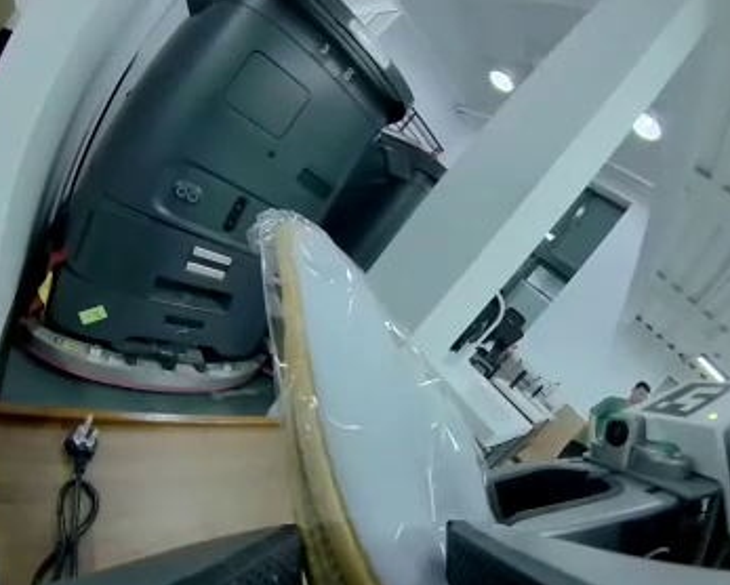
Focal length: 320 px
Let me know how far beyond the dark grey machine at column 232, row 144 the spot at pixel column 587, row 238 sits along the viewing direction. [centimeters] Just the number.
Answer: 432.0
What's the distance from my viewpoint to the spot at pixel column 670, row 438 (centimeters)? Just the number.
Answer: 12.5
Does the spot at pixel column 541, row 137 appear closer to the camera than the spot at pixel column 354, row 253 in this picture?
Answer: yep
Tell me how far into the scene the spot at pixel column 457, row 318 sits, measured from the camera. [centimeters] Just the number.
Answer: 80.8
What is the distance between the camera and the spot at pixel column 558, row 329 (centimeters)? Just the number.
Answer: 420.7
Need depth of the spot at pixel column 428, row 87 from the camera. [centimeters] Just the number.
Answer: 549.1
